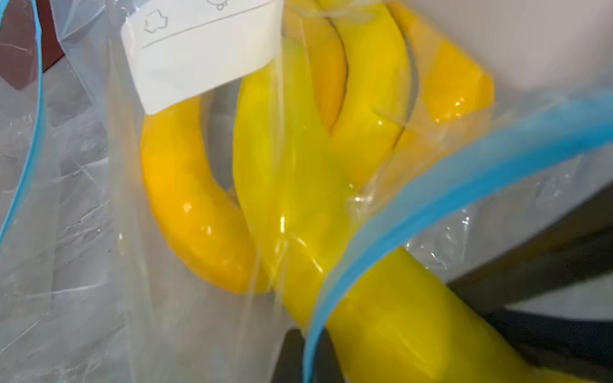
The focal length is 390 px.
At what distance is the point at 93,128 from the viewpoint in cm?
27.5

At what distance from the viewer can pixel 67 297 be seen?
23.2 cm

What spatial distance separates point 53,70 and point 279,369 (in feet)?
1.08

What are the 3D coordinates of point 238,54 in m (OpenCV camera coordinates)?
(-0.028, -0.053, 0.153)

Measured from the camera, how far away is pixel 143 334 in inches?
8.33

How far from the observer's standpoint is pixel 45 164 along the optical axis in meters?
0.28

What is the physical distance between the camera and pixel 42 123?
0.28m

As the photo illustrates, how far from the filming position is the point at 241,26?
0.509 feet

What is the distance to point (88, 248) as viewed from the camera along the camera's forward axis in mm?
240

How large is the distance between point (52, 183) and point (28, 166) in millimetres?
20

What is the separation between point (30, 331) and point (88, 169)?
9.2 centimetres

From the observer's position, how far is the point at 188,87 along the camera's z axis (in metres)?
0.15

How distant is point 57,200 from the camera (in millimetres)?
259

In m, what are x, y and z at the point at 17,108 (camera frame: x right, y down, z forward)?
(-0.229, -0.063, 0.305)

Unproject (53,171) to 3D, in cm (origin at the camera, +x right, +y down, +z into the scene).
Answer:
(-17.3, -1.5, 27.0)
